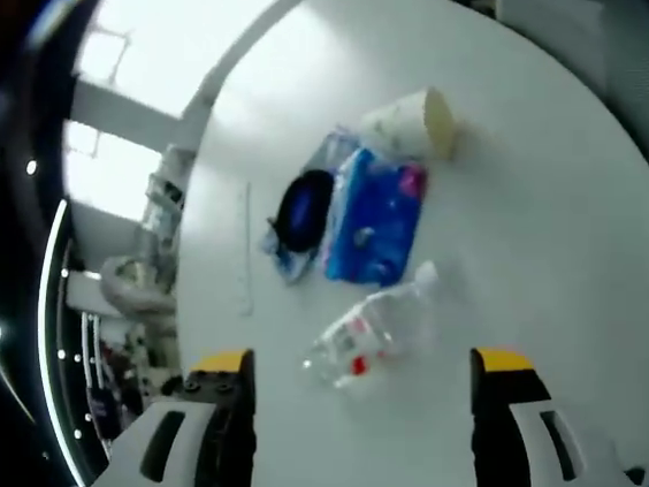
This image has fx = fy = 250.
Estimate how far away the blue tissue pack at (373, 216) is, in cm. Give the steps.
Real size: about 12.1 cm
Edge pixels: (361, 282), (384, 160)
Apparent size = sqrt((384 - 361)^2 + (282 - 160)^2) = 124 px
Distance from the camera = focal length * real size / apparent size = 250 * 12.1 / 124 = 24.4 cm
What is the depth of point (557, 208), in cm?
15.5
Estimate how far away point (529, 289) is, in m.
0.161
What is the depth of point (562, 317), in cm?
13.9
